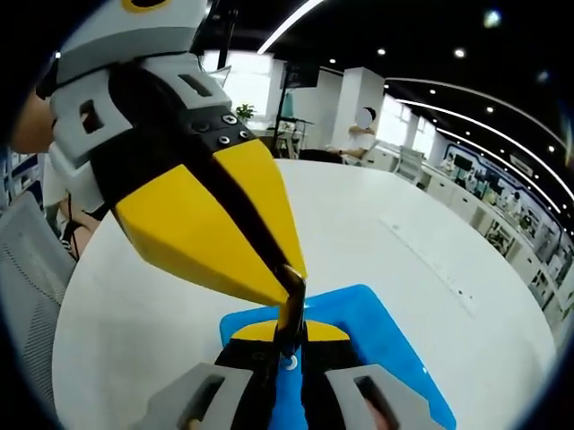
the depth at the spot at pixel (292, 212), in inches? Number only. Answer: 13.6
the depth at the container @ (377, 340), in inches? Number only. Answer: 5.0
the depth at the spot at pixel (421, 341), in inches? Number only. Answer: 5.9
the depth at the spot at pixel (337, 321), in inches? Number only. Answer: 6.5
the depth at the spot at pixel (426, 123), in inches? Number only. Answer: 153.1
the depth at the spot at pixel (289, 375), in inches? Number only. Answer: 4.7
